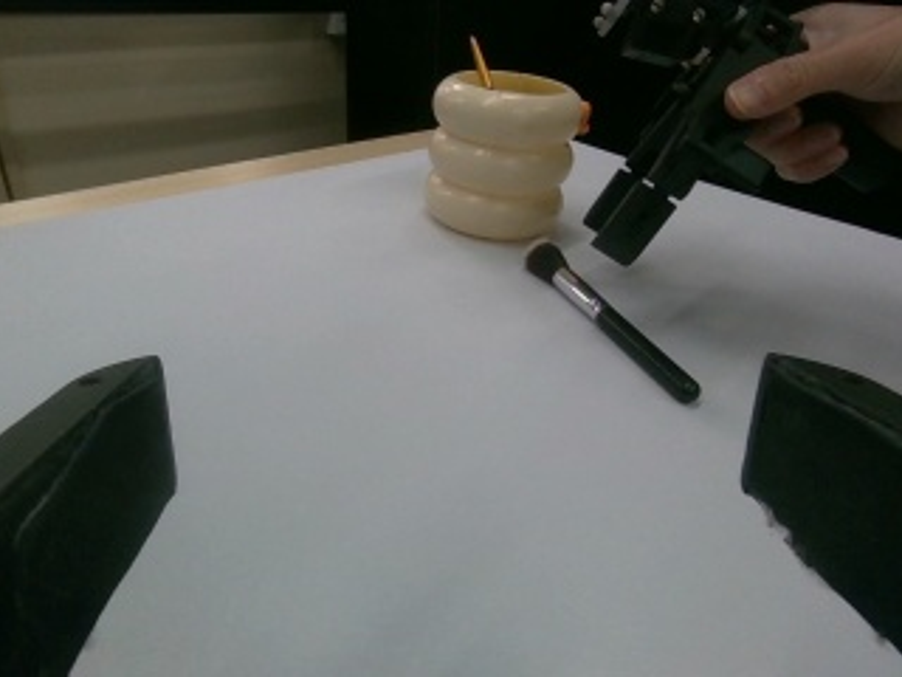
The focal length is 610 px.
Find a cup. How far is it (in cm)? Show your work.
Position in the image: (500, 150)
Edges: (429, 150), (569, 159)
Apparent size = √((569 − 429)² + (159 − 150)²) = 140 px
Physical size ≈ 9.6 cm
Distance = focal length × physical size ÷ apparent size = 610 × 9.6 ÷ 140 = 41.8 cm
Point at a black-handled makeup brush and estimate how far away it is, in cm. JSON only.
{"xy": [545, 260], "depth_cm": 38.5}
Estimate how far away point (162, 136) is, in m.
1.554
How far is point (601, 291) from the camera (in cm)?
38.3
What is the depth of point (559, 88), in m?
0.428
